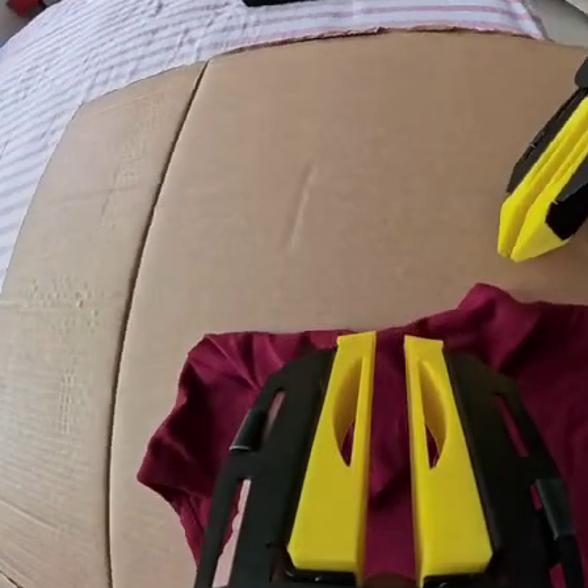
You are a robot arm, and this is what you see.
Estimate the camera's range to the point at (305, 251). Give it in centimetres. A rough figure will do. Digits only. 45
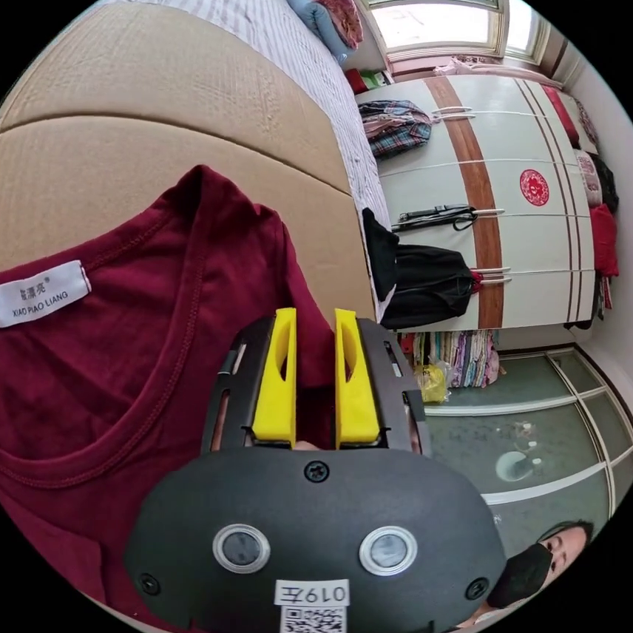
Estimate the camera's range to the point at (180, 240). Give it in centimetres. A rough figure will do. Digits only. 19
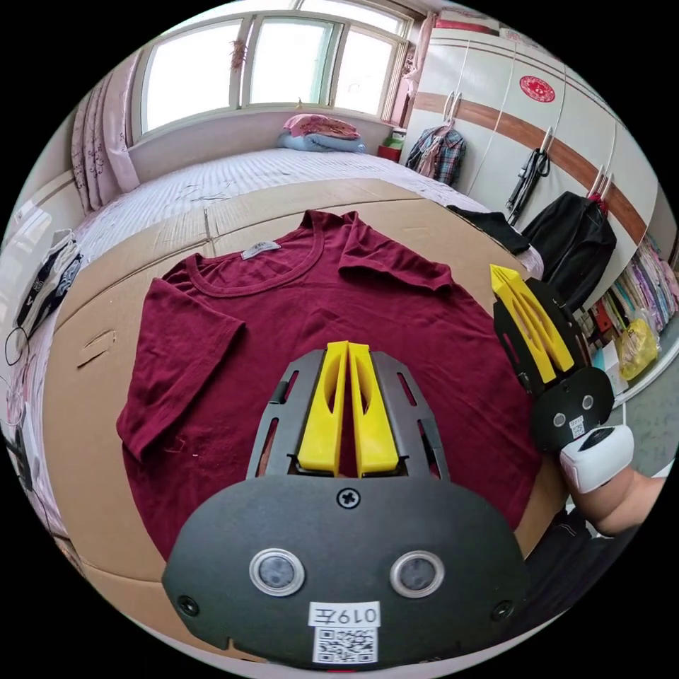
Estimate the camera's range to the point at (225, 349). Give it in centimetres. A rough figure will do. Digits only. 30
